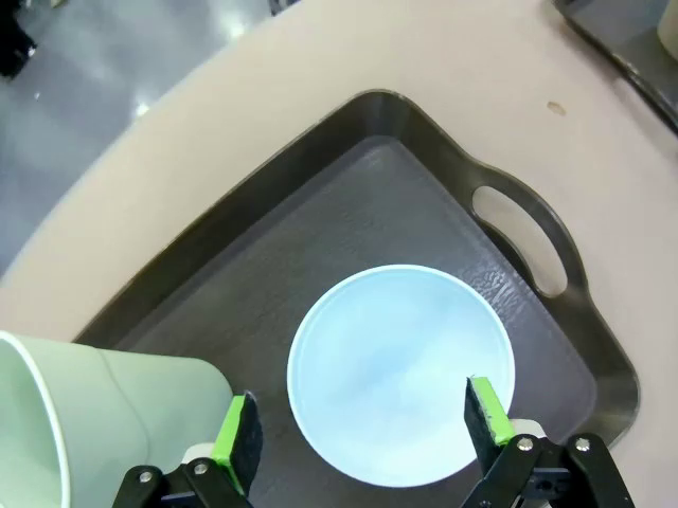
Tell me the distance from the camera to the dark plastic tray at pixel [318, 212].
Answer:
The depth of the dark plastic tray at pixel [318, 212] is 261 mm.
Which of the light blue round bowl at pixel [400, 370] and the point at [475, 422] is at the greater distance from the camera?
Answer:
As for the light blue round bowl at pixel [400, 370] and the point at [475, 422], the farther away is the light blue round bowl at pixel [400, 370].
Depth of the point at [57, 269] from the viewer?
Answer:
As far as I can tell, the point at [57, 269] is 302 mm from the camera.
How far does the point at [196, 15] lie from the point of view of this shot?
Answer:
In camera coordinates, the point at [196, 15] has a depth of 1546 mm.
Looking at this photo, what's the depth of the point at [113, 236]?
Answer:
The range from the camera to the point at [113, 236] is 293 mm.
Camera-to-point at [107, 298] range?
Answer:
The point at [107, 298] appears at a camera distance of 283 mm.
